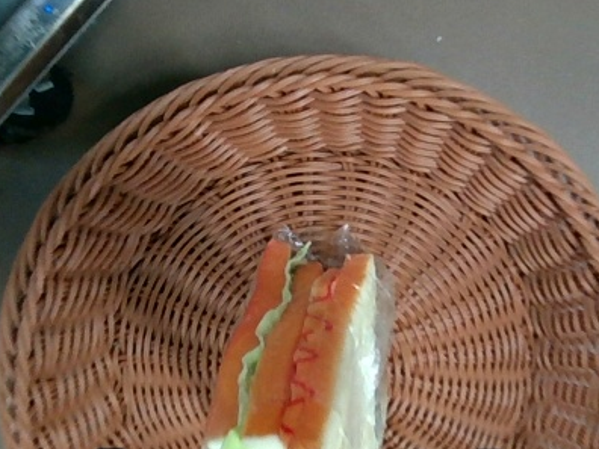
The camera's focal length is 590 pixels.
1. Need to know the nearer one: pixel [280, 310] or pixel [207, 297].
pixel [280, 310]
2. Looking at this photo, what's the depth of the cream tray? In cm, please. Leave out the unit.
Not in view
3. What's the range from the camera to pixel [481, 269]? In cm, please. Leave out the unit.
28.8
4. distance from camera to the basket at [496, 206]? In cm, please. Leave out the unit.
27.9
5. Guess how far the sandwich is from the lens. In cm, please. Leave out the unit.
19.9
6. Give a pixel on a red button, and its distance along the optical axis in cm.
Not found
